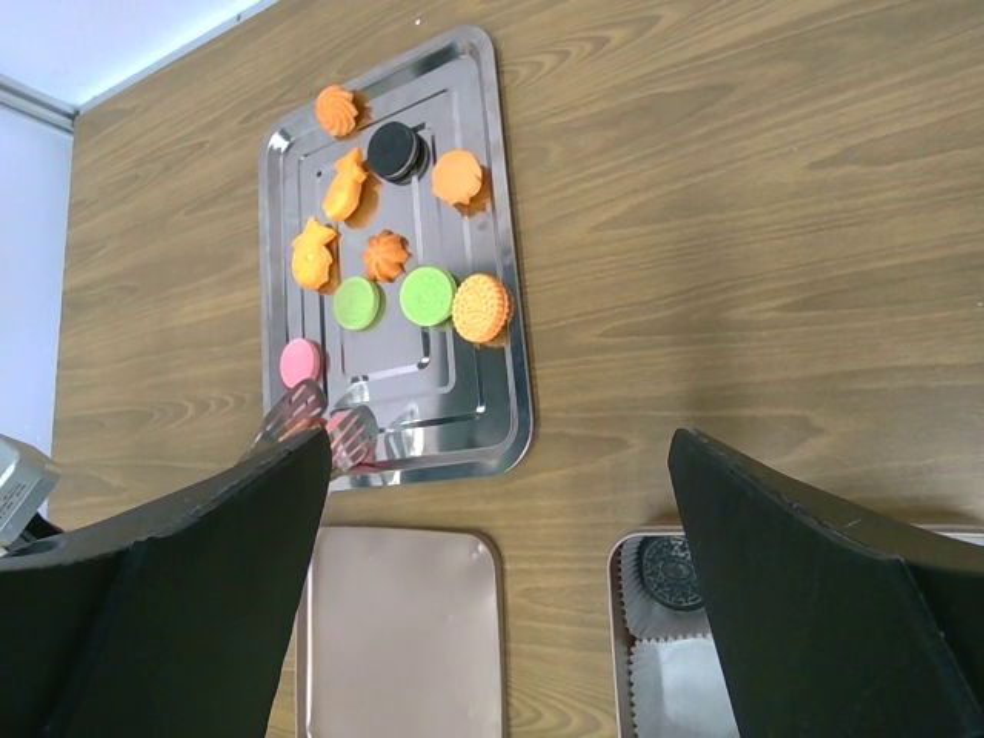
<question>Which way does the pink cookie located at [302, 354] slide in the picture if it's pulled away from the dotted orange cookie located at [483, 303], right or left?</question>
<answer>left</answer>
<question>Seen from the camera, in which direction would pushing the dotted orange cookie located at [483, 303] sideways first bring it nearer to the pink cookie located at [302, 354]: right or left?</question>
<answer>left</answer>
